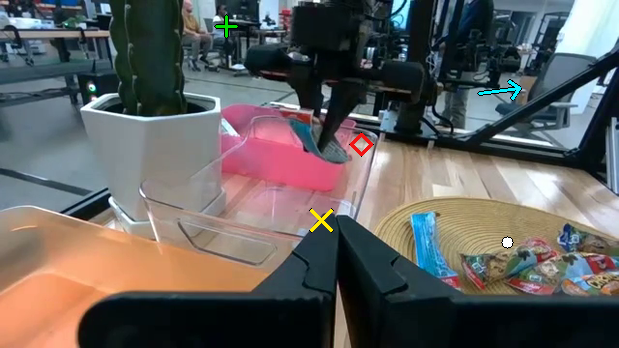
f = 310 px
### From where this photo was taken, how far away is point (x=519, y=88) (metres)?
3.874 m.

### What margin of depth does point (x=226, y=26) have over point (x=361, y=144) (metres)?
3.550 m.

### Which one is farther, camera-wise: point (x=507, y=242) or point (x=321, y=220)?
Point (x=507, y=242).

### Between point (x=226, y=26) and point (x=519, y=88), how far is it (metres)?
3.888 m.

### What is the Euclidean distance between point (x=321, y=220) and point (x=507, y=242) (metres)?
0.385 m.

